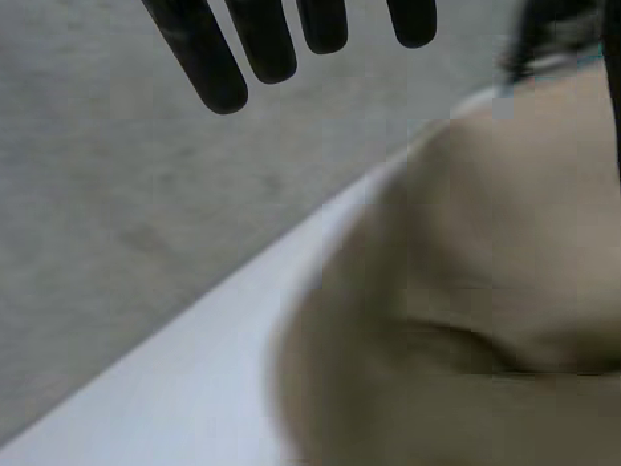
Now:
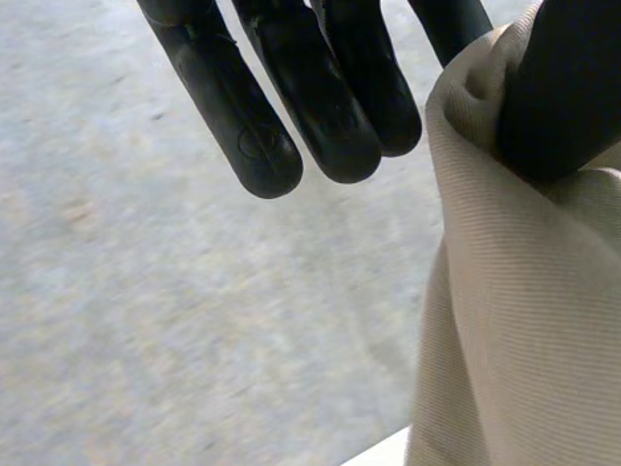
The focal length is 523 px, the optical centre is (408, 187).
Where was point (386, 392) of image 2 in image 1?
[151, 281]
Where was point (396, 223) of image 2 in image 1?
[121, 96]
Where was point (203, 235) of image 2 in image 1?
out of view
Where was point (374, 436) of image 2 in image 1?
[147, 328]
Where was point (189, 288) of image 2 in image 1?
out of view
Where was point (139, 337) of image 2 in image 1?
out of view
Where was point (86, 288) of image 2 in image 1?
out of view
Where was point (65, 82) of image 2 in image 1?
out of view
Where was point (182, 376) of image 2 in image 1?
out of view
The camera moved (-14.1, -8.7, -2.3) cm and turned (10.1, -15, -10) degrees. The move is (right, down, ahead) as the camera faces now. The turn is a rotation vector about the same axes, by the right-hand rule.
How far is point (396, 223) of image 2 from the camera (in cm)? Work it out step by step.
Same point in image 1: (121, 96)
Lens distortion: small
With the camera's turn undone = (121, 96) rotated by (-10.1, 15, 10) degrees = (293, 162)
Disparity in x = 293 - 396 = -103 px
Pixels from centre = 293 - 408 = -115 px
Depth = (focal length · move right - pixels from centre · move ahead) / disparity = (523 · (-14.1) - (-115) · (-2.3)) / (-103) = (-7374.3 - 264.5) / (-103) = -7638.8 / (-103) = 74.2 cm
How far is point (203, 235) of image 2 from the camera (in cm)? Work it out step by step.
Same point in image 1: out of view, so can't triangulate
Estimated depth ≈ 62.8 cm
